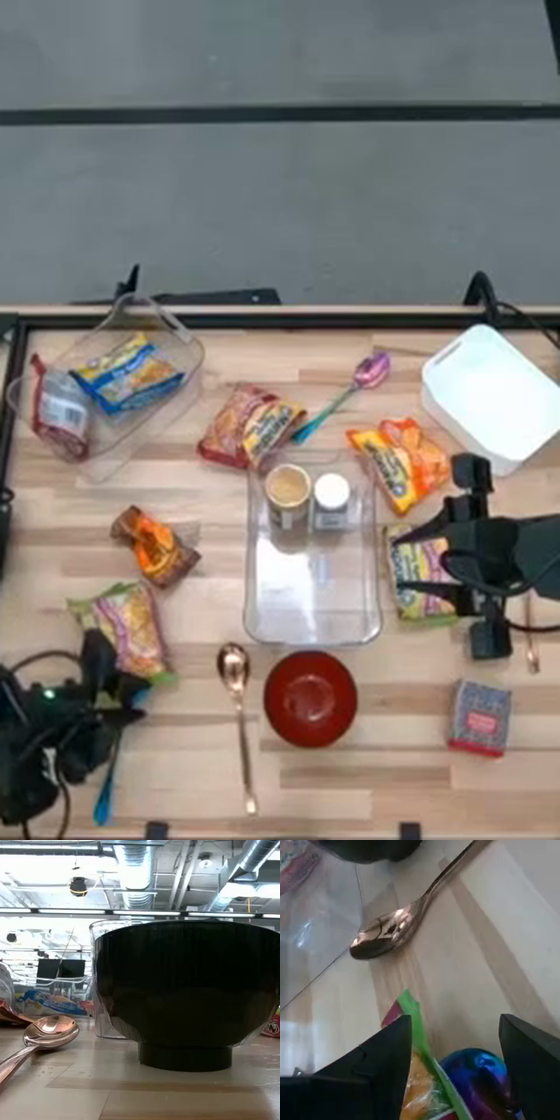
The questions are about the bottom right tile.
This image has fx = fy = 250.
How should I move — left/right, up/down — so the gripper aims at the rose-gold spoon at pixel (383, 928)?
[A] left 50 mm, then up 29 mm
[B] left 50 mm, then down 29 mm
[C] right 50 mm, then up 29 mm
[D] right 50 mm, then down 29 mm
[A] left 50 mm, then up 29 mm
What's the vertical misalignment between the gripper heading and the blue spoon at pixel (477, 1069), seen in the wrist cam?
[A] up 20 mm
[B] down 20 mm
[B] down 20 mm
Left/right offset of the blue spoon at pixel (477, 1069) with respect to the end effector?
Right 9 mm
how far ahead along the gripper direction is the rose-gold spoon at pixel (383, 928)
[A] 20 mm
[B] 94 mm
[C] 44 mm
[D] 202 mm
[B] 94 mm
